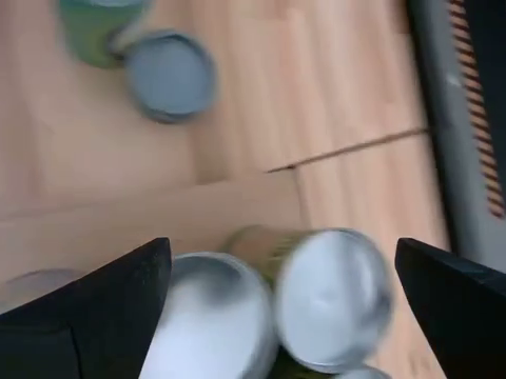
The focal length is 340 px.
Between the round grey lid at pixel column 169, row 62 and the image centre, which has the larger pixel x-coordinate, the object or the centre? the centre
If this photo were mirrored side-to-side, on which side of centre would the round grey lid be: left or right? right
